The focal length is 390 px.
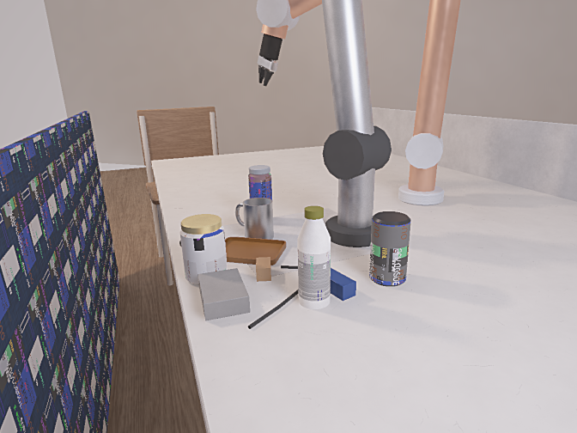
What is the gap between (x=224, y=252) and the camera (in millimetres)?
722

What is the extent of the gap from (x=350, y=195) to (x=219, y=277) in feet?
1.129

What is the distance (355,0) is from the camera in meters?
0.760

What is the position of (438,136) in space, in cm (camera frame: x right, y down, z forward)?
(42.0, -22.5, 109.9)

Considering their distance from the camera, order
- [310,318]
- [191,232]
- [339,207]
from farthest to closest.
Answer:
[339,207]
[191,232]
[310,318]

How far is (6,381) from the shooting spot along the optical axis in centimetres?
52.4

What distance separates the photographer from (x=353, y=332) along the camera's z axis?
569 millimetres

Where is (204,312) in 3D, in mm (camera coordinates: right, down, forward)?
(-129, 148, 600)

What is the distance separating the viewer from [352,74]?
30.89 inches

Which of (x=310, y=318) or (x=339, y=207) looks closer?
(x=310, y=318)

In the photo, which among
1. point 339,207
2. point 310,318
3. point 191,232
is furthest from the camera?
point 339,207

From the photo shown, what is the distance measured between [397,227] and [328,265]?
0.139 meters

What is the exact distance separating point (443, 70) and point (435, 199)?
1.147 ft

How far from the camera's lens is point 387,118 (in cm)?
193.9

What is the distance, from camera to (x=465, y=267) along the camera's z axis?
0.757 meters

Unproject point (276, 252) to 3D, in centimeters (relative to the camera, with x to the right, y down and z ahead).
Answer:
(-2.7, 7.7, 83.9)

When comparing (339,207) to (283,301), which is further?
(339,207)

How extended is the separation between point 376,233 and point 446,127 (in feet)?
3.584

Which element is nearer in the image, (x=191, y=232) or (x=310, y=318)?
(x=310, y=318)

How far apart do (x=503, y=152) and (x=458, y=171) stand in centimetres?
21.4

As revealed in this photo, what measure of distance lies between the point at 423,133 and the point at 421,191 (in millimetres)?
168

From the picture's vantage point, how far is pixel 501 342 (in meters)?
0.541

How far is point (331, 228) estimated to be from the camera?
0.881 meters
